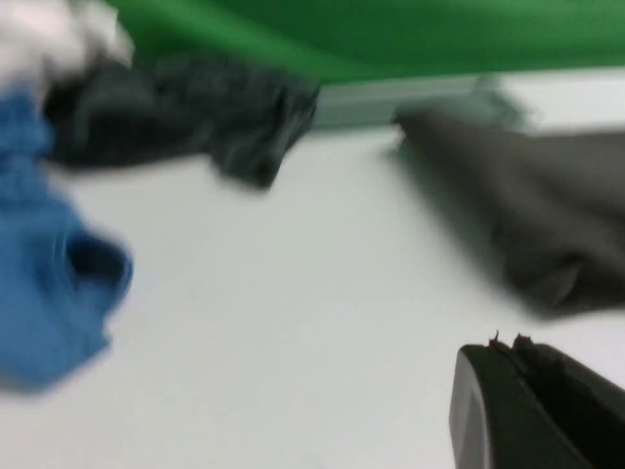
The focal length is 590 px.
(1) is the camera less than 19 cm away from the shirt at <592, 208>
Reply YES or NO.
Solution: NO
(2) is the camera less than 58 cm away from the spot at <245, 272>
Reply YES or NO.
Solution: YES
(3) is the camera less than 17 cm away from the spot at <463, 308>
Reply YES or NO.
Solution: NO
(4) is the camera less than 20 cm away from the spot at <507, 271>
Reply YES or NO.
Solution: NO
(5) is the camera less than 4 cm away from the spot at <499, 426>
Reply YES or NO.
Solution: NO
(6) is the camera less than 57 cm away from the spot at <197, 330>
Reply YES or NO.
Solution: YES
